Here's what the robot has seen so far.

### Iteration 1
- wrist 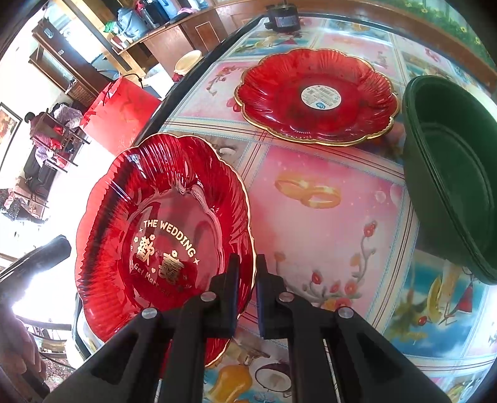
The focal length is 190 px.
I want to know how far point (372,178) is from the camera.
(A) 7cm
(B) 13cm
B
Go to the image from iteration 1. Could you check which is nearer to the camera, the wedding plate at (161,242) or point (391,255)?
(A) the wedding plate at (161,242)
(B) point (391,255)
B
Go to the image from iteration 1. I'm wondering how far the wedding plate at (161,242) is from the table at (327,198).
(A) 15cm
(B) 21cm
A

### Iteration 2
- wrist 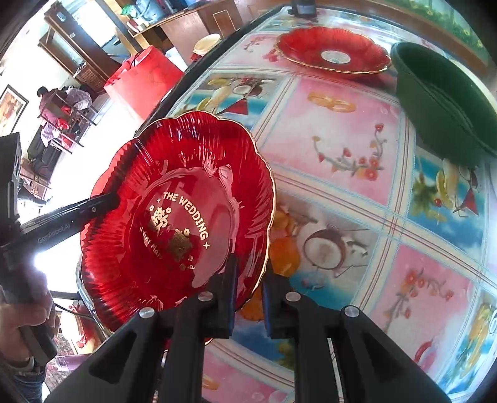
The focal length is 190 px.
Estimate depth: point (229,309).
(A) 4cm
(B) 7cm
B
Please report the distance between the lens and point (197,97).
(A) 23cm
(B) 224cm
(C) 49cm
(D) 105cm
A
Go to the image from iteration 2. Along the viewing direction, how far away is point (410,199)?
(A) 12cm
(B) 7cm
A
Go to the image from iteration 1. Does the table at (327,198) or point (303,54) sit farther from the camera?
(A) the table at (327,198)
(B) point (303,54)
B

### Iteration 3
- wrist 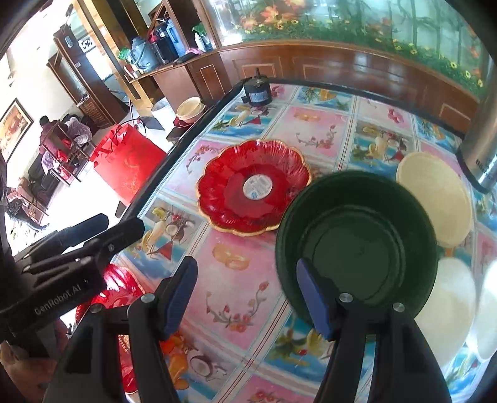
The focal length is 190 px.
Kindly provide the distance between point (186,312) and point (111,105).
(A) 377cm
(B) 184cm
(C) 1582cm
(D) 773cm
A
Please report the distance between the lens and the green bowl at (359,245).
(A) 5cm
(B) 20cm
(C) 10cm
B
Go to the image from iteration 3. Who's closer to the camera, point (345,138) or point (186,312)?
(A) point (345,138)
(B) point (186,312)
B
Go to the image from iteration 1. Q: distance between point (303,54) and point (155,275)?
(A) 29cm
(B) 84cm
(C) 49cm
A

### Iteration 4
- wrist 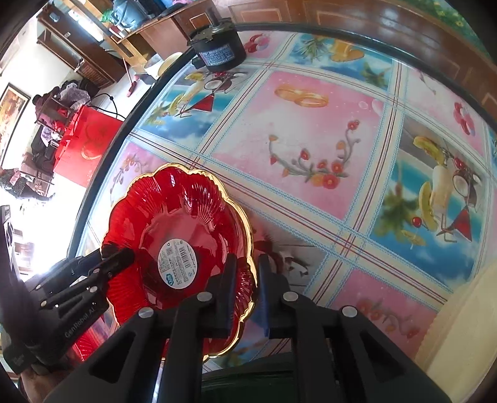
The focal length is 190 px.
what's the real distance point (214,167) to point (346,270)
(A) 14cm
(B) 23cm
A

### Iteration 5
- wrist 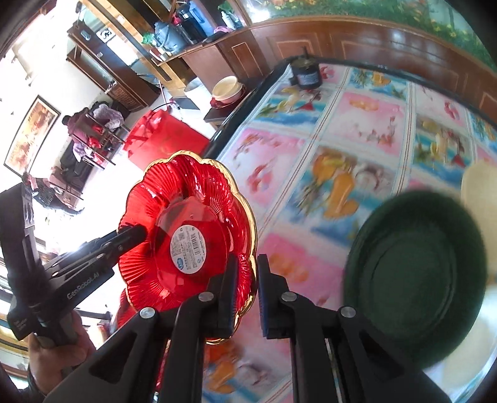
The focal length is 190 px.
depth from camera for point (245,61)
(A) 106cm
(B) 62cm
A
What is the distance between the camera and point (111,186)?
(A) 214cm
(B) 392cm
A

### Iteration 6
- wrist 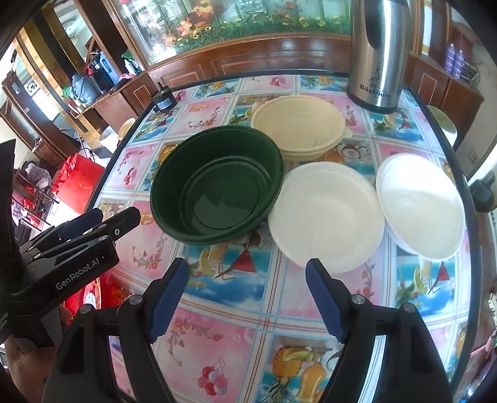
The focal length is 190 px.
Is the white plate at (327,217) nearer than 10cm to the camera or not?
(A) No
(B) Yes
A
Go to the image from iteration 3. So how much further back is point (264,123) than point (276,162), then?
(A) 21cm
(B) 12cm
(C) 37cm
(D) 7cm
D
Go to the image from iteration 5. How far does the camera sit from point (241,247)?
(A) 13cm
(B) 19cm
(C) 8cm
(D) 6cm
A
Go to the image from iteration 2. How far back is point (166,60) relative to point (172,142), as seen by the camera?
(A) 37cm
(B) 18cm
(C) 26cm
C
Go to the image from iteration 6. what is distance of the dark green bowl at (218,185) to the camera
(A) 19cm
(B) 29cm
B
